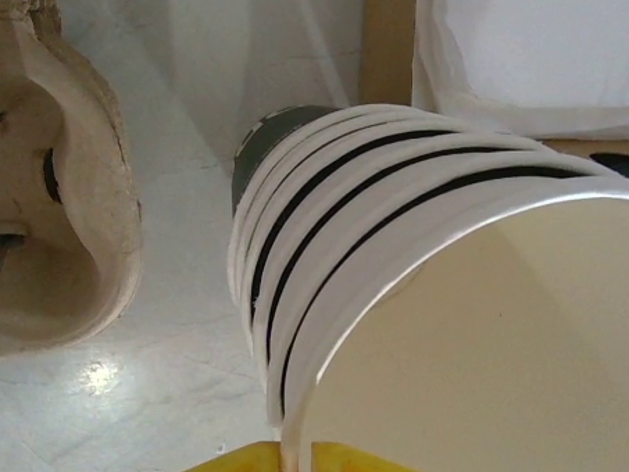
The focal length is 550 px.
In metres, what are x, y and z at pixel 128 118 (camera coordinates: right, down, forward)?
(-0.083, -0.052, 0.243)

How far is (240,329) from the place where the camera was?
11.46 inches

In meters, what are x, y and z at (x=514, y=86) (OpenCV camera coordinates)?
(0.087, -0.065, 0.244)

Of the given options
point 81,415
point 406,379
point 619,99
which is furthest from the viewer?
point 81,415

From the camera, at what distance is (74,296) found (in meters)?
0.190

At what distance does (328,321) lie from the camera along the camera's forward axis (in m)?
0.083

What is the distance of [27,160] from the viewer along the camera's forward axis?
200 mm

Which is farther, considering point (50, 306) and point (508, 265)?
point (50, 306)

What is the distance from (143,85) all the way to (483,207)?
0.198 meters

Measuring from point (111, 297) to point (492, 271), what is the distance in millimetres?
123

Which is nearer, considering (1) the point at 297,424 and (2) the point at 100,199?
(1) the point at 297,424

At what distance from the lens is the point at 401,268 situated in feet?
0.262

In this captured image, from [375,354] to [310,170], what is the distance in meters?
0.056

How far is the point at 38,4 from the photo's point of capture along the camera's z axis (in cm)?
16.0

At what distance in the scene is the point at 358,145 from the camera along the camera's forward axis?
0.127 metres

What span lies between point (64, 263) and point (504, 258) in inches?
6.14

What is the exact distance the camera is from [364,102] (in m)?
0.259

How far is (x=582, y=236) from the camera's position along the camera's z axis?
11.6 centimetres

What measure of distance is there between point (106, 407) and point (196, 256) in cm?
10.0

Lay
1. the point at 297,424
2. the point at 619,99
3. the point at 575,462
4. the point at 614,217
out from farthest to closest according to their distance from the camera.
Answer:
the point at 619,99 > the point at 575,462 > the point at 614,217 > the point at 297,424

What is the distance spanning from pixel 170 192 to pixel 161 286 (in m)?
0.049

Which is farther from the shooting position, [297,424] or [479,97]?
[479,97]

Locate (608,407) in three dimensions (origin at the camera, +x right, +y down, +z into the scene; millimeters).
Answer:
(65, 38, 121)
